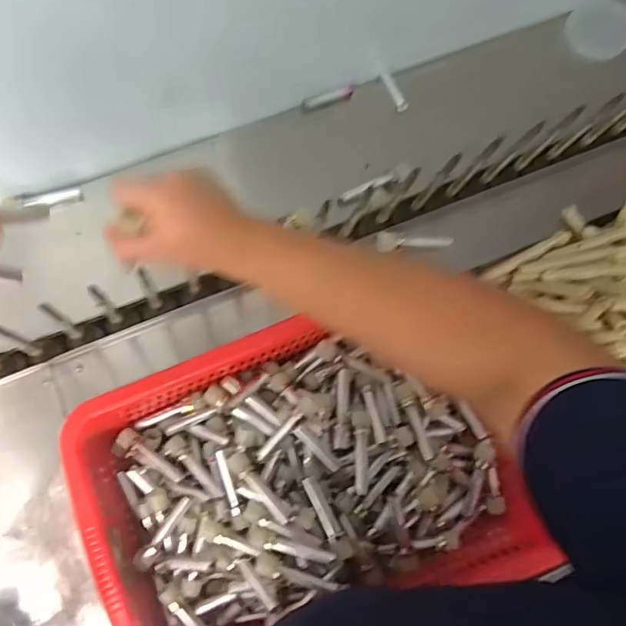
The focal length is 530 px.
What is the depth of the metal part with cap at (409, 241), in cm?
67.3
